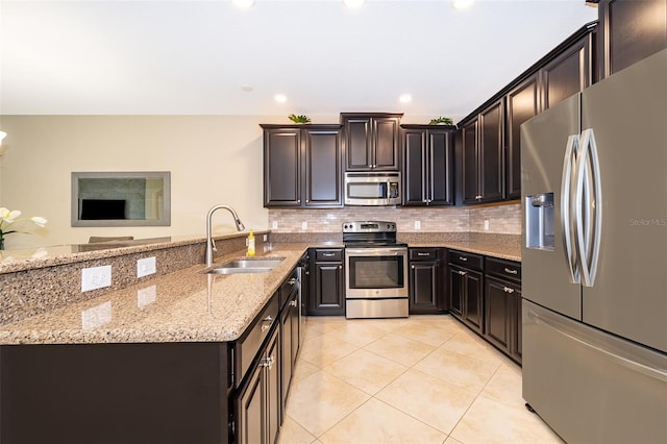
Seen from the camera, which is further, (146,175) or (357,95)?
(146,175)

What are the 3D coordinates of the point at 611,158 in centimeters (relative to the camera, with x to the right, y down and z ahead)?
(115, -26, 109)

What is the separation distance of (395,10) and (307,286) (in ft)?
8.89

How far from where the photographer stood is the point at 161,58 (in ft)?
8.27

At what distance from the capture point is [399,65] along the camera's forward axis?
260 cm

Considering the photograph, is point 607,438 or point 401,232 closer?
point 607,438

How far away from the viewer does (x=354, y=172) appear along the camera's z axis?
11.3ft

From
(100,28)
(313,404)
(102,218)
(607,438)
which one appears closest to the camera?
(607,438)

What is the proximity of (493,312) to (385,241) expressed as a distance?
5.13 ft

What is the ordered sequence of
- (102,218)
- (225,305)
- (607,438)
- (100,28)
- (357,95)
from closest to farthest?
(225,305), (607,438), (100,28), (357,95), (102,218)

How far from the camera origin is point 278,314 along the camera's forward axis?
1378 millimetres

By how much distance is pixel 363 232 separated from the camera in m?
3.70

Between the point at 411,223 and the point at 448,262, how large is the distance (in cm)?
86

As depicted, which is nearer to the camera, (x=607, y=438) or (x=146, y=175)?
(x=607, y=438)

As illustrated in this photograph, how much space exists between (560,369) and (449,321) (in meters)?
1.76

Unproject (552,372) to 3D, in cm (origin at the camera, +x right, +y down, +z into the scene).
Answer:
(117, 80, 140)

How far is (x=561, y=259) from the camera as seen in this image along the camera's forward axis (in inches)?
51.9

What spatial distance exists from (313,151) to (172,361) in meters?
3.05

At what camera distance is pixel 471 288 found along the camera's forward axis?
2.72m

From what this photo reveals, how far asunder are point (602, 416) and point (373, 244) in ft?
7.58

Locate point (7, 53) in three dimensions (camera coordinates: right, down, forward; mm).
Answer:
(-3035, -1569, 2463)

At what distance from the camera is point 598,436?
45.3 inches

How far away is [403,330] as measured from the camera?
281 cm
